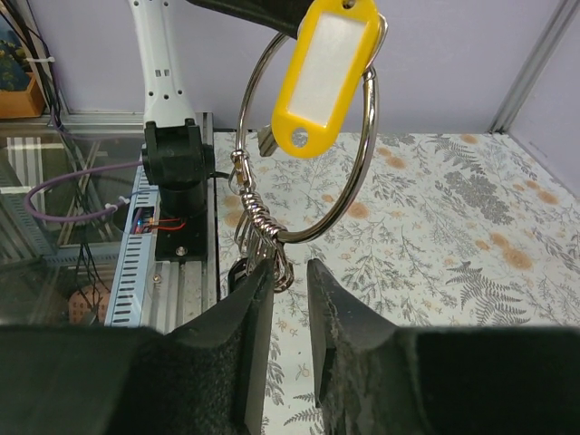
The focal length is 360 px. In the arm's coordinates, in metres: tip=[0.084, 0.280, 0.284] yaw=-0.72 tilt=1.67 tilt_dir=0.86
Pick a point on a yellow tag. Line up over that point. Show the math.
Yellow tag: pixel (339, 33)
Where the gripper would land: (291, 265)
Gap right in the picture ≈ 0.006 m
Gap up in the picture ≈ 0.011 m
Picture right, in the arm's axes = (cos(yaw), sin(yaw)) = (cos(-0.72), sin(-0.72)) = (0.752, -0.659)
Picture up, in the arm's axes = (-sin(yaw), cos(yaw)) = (0.659, 0.752)
Move = gap right × picture right + gap up × picture up = 0.006 × (0.752, -0.659) + 0.011 × (0.659, 0.752) = (0.012, 0.004) m
Target = tip + move = (0.084, 0.280) + (0.012, 0.004) = (0.096, 0.284) m
Length of the move = √(0.012² + 0.004²) = 0.013 m
Lined up before moving (within 0.02 m)? 0.013 < 0.02, so yes
